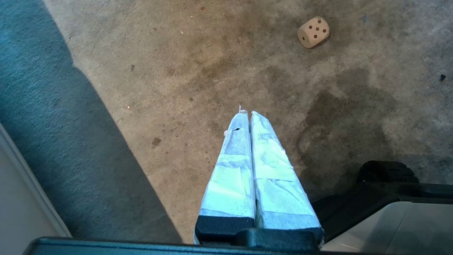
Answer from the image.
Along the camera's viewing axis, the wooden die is 483mm out.
